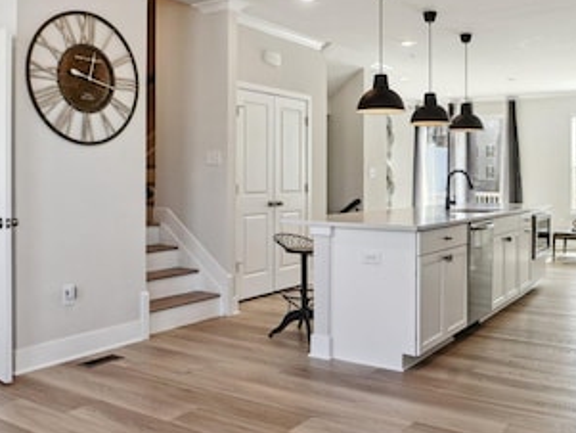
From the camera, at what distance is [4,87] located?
3493 millimetres

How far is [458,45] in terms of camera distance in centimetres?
689

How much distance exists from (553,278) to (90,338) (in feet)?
18.1

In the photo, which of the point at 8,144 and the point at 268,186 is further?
the point at 268,186

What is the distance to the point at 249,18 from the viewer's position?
5710mm

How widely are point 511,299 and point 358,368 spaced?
7.79 ft

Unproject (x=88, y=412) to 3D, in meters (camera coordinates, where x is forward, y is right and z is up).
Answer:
(3.14, -0.99, -0.98)

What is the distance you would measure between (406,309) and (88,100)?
2.46 metres

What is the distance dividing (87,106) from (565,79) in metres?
7.60

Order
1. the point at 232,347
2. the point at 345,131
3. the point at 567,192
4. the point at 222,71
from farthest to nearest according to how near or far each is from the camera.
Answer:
the point at 567,192 > the point at 345,131 > the point at 222,71 > the point at 232,347

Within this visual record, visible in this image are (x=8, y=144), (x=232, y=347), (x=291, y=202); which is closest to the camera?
(x=8, y=144)

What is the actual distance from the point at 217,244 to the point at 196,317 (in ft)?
2.12

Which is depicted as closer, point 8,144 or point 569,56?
point 8,144

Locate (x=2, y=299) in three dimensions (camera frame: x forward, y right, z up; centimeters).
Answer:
(355, -161, -47)

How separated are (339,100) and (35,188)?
5555 mm

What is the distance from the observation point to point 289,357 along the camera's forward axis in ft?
13.4

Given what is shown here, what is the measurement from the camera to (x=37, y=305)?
3.87m

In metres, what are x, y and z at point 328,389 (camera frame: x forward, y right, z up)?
(3.44, 0.23, -0.96)

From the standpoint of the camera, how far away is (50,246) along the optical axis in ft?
12.9

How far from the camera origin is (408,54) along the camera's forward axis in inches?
295

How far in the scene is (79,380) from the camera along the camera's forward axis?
12.0ft

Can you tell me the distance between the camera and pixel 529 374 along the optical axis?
3696mm
